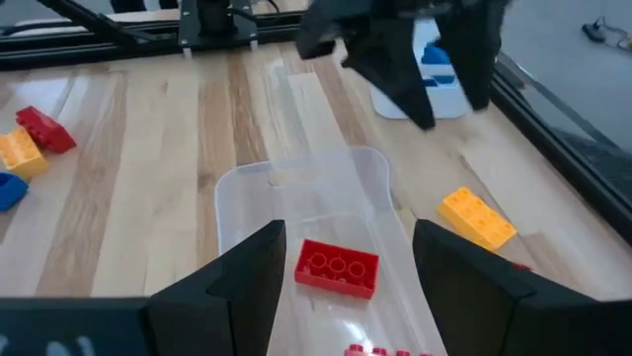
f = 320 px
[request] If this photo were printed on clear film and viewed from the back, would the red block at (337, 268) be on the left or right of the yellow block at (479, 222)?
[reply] right
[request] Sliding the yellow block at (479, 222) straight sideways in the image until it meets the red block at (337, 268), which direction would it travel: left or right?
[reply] left
